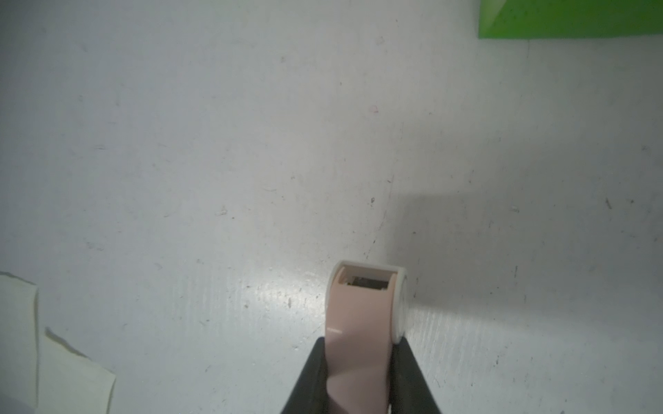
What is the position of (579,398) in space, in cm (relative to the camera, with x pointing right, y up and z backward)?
(12.3, -9.1, -12.2)

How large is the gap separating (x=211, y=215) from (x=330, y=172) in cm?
8.1

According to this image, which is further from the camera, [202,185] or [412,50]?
[202,185]

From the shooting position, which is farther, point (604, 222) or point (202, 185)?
point (202, 185)

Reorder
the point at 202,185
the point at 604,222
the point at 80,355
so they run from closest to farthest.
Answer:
the point at 604,222 < the point at 202,185 < the point at 80,355

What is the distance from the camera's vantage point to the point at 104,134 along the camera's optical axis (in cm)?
15.1

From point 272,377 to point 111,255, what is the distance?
0.449 ft

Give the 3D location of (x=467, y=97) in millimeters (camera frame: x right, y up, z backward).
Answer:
(60, 55, -116)

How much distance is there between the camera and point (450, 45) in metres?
0.12

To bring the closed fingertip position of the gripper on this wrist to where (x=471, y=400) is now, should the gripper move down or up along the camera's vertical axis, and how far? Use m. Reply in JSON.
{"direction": "down", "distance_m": 0.047}

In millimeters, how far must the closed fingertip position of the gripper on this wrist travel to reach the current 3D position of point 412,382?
31

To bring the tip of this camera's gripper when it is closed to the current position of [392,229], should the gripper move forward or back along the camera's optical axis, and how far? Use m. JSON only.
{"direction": "forward", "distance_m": 0.034}

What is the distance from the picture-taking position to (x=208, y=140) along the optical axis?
5.52 inches

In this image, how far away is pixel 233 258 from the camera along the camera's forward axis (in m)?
0.15

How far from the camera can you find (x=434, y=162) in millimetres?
121

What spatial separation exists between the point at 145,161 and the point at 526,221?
22.5 cm

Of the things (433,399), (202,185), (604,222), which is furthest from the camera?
(202,185)

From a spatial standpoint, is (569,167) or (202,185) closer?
(569,167)

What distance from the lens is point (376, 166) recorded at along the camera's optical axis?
12.6 cm

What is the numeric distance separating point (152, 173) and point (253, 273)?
9.0 centimetres

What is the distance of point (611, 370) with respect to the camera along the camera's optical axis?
118mm

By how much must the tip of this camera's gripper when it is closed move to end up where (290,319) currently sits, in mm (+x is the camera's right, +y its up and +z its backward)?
(-40, -10, -50)

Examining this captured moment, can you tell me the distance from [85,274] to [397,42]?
0.25m

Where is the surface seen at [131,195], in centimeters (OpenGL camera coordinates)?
(-14.3, 1.2, -15.3)

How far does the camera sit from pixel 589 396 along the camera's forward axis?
0.12 m

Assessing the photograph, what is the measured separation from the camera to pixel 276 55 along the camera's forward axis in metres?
0.13

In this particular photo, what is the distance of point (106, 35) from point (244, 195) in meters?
0.13
